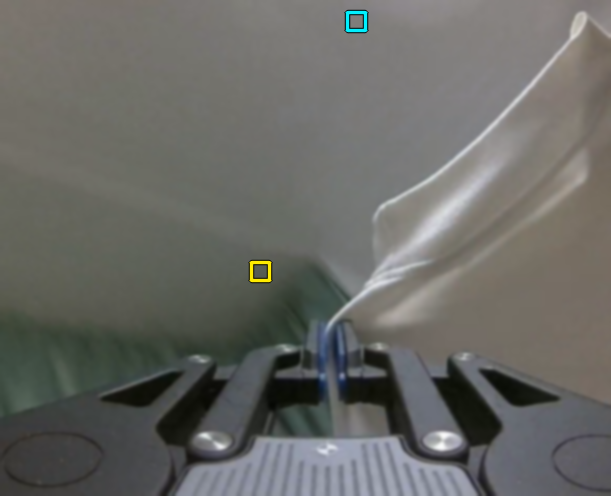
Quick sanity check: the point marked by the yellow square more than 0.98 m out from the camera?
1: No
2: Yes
2
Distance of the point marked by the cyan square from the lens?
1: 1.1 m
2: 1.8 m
1
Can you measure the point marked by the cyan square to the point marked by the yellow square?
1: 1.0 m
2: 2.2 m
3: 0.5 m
1
